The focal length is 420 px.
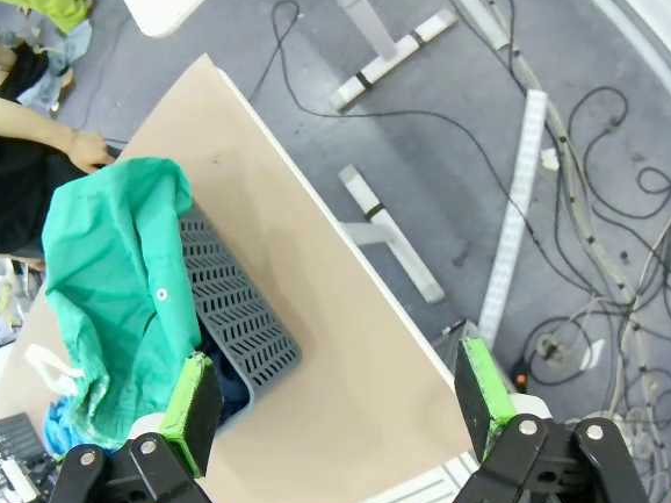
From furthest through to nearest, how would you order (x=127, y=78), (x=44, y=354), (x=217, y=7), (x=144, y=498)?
(x=127, y=78) → (x=217, y=7) → (x=44, y=354) → (x=144, y=498)

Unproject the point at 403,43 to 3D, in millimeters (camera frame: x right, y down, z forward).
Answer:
(215, -677, 1254)

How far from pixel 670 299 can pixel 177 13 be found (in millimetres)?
1459

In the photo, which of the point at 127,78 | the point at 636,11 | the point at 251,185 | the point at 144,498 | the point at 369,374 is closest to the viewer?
the point at 144,498

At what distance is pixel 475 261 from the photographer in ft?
4.125

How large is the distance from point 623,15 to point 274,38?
4.088ft

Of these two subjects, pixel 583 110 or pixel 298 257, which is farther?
pixel 583 110

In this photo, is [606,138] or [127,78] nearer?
[606,138]

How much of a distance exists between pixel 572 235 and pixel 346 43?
979 mm

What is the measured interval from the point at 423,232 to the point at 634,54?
946 millimetres

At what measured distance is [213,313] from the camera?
0.394 metres

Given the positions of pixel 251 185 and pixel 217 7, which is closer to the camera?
pixel 251 185

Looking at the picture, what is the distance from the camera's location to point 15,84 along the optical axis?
61.82 inches

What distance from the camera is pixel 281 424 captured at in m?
0.507

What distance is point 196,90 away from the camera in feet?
1.698

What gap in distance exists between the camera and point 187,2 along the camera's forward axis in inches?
20.72

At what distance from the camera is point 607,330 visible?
110.9 cm

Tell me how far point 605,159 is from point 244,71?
4.272ft

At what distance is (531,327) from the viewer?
120.3 centimetres

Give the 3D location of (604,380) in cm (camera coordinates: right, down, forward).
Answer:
(85.6, 40.5, 111.6)

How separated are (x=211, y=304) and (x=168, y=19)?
1.460 feet

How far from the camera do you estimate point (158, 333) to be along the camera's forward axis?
1.274 feet

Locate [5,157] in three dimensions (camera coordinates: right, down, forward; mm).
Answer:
(-643, -189, 630)
